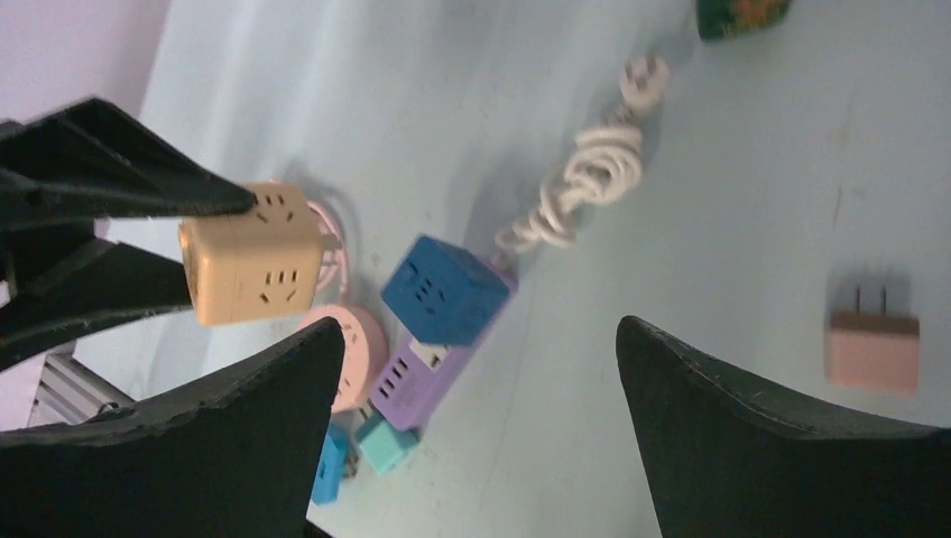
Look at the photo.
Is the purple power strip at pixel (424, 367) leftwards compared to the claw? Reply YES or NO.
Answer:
YES.
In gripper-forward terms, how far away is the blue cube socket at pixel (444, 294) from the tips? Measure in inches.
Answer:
4.6 in.
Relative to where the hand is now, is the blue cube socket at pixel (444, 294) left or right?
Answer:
Left.
